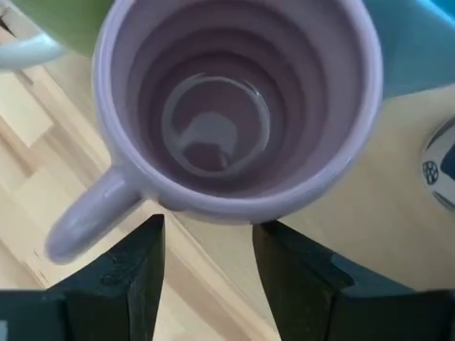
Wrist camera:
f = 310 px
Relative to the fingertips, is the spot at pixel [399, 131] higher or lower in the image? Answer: The spot at pixel [399, 131] is higher in the image.
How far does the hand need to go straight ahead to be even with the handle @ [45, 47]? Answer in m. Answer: About 0.064 meters, forward only.
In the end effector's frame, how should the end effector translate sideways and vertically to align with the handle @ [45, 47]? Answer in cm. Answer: Shift 7.7 centimeters to the left and 6.0 centimeters up.
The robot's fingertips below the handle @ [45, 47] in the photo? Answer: Yes.
